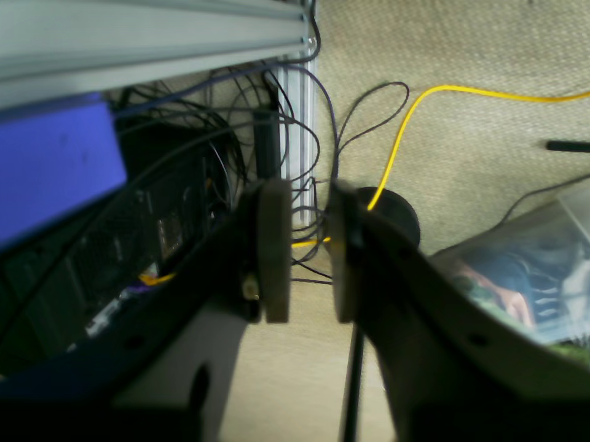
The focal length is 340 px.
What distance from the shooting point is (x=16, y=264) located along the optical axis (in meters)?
0.36

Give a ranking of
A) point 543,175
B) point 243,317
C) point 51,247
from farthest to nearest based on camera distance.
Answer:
1. point 543,175
2. point 51,247
3. point 243,317

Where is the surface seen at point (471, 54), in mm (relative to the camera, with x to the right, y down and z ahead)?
(269, -253, 501)

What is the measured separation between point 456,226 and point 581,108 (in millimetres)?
264

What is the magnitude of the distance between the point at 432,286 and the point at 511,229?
630 mm

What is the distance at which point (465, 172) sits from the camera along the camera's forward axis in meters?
0.58

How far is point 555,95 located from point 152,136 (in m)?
0.66

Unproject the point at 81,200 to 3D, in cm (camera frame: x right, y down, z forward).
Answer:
(-10.8, -1.0, 17.4)

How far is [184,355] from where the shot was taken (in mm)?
63

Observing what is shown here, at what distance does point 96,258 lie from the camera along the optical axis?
1.524ft

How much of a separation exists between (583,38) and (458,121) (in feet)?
0.62

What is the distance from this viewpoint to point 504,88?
510 millimetres

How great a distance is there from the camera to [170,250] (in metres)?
0.62

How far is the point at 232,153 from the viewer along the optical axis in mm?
705

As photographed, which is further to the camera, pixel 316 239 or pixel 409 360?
pixel 316 239

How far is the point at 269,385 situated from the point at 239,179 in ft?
2.29

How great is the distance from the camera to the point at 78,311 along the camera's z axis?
450mm

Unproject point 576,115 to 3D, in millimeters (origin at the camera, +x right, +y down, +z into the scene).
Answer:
(437, -164, 501)

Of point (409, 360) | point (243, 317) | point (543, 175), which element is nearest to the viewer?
point (409, 360)

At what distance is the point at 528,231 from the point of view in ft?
1.84

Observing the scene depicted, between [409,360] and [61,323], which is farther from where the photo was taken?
[61,323]

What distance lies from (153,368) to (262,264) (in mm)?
42
